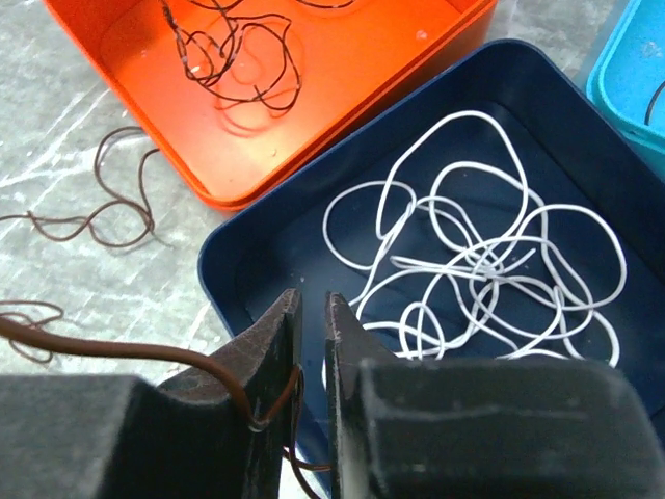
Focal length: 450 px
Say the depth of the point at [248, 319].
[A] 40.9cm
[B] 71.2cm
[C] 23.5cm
[C]
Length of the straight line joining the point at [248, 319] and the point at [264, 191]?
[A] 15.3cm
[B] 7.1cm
[B]
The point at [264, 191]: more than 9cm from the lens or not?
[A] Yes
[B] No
[A]
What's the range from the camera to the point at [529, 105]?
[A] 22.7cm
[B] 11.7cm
[A]
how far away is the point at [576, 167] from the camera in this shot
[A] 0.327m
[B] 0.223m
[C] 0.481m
[B]
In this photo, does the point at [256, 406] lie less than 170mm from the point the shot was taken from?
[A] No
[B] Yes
[B]
